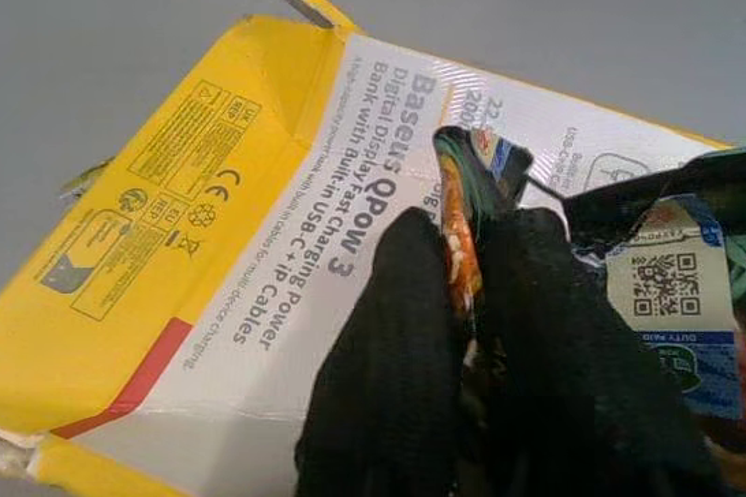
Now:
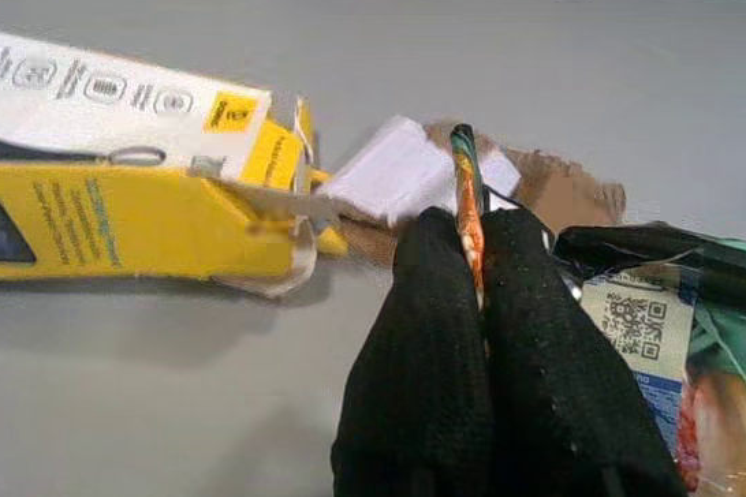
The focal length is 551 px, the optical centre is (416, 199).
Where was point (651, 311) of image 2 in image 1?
moved
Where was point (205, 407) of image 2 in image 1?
out of view
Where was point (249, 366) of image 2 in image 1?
out of view
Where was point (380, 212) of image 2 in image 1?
out of view
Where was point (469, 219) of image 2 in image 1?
moved
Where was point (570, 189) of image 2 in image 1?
out of view
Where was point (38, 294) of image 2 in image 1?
out of view
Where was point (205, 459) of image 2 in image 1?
out of view
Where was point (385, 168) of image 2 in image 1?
out of view
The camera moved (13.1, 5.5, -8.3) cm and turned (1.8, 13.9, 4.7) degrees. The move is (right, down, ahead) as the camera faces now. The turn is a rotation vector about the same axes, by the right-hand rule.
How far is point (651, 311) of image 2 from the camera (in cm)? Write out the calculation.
Match in image 1: it moved, so can't triangulate
Estimated depth: about 10.2 cm
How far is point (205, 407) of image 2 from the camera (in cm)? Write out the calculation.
Match in image 1: out of view, so can't triangulate
Estimated depth: about 13.8 cm
